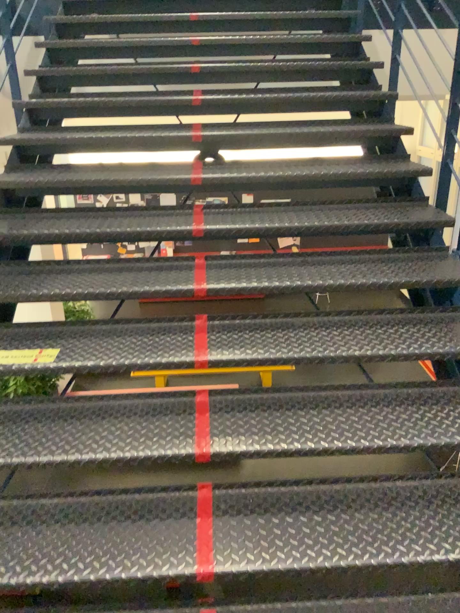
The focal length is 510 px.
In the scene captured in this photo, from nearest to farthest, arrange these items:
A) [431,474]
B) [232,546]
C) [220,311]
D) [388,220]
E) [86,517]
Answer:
1. [232,546]
2. [86,517]
3. [431,474]
4. [220,311]
5. [388,220]

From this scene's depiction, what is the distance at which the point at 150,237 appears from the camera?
7.54ft

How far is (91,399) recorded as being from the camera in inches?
74.1

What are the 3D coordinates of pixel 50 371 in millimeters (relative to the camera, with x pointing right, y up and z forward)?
(-651, -260, 1858)

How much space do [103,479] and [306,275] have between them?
111cm

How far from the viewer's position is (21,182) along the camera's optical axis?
2.48 metres

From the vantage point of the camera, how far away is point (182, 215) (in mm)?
2391

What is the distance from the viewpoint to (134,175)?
102 inches

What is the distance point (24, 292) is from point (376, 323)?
1.49 m

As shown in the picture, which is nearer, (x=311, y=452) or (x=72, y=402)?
(x=311, y=452)

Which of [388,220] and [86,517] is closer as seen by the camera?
[86,517]

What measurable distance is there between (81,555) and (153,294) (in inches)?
40.8

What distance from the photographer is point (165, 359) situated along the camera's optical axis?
1.85 meters

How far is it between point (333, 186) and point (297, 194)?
192 mm

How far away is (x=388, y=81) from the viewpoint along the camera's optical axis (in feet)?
10.1

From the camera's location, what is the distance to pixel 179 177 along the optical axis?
258 cm

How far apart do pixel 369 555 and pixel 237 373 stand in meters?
0.72

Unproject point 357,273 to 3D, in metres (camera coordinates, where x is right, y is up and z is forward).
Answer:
(0.54, 0.11, 2.14)

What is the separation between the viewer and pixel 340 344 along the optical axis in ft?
6.21

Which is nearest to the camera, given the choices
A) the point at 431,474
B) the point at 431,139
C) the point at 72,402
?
the point at 431,474

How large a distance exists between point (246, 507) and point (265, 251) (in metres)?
1.12

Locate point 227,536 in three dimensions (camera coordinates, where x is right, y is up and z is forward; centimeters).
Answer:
(0, -70, 151)

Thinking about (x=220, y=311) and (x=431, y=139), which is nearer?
(x=220, y=311)
